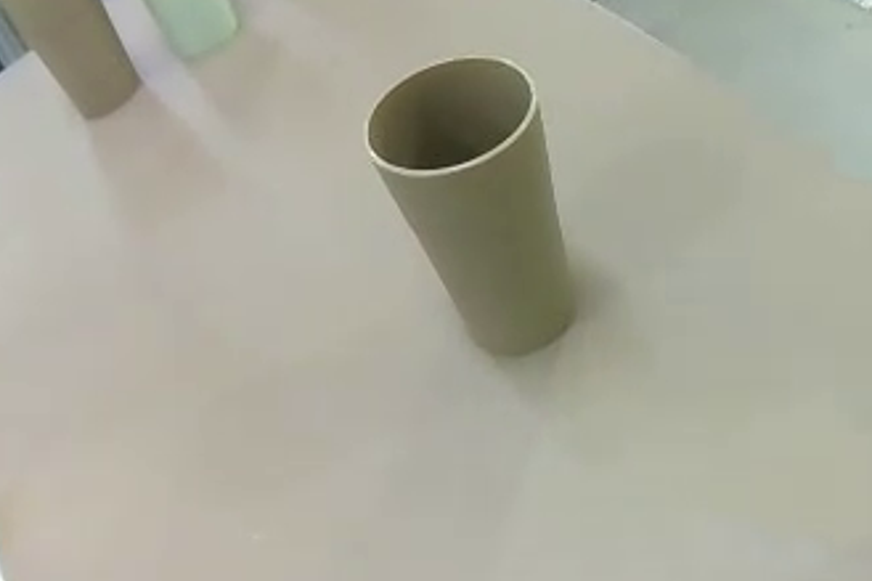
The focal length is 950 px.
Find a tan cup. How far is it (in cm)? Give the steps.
Location: (459, 131)
Edge pixels: (425, 68), (558, 334)
Apparent span = sqrt((558 - 425)^2 + (334 - 68)^2) = 297 px
Actual span: about 16.7 cm
Distance from the camera = focal length * actual span / apparent span = 950 * 16.7 / 297 = 53.4 cm
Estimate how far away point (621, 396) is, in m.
0.524
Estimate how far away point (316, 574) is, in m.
0.490
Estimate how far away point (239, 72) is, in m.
0.794
